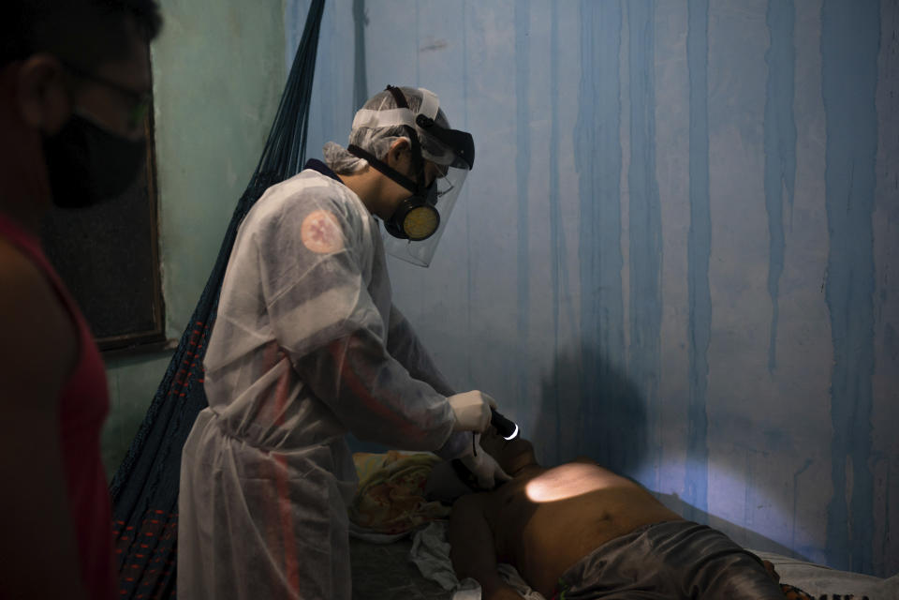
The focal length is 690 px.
Query: What's the range from the camera to the black face mask seen at (90,163)? A rough figure will do. Reply in plain English.
Result: The black face mask seen at (90,163) is at a depth of 914 mm.
Query: Depth reading at the eyeglasses? A rough figure will do. Reply in plain English.
Result: The picture puts the eyeglasses at a depth of 919 mm.
Query: Range to the spot at pixel (130,42)? A rough figure will do. Reply in plain English.
Result: The spot at pixel (130,42) appears at a camera distance of 925 mm.
Query: Say the depth of the spot at pixel (7,29). A rough figure will do. Reply in plain English.
Result: In this image, the depth of the spot at pixel (7,29) is roughly 828 mm.
Query: distance camera the spot at pixel (65,117)
A rough figure will do. Reply in plain English.
Result: Measured from the camera, the spot at pixel (65,117) is 876 mm away.
Query: Along the viewing direction, how far away is the spot at pixel (57,179)? A rough figure will do. Reply in plain English.
Result: The estimated depth of the spot at pixel (57,179) from the camera is 893 mm.
